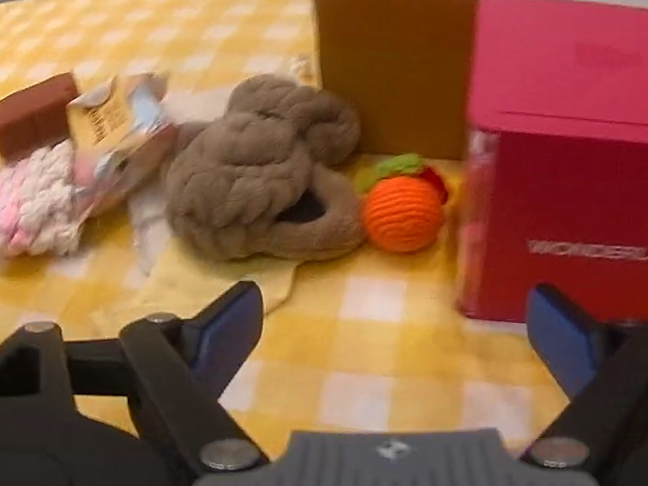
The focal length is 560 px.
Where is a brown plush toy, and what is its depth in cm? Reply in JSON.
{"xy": [249, 186], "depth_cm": 25.5}
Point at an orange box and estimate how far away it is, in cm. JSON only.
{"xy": [395, 51], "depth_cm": 29.4}
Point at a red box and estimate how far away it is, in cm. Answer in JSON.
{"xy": [615, 145], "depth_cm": 17.1}
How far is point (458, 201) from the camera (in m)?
0.311
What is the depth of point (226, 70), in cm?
42.0
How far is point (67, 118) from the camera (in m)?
0.332
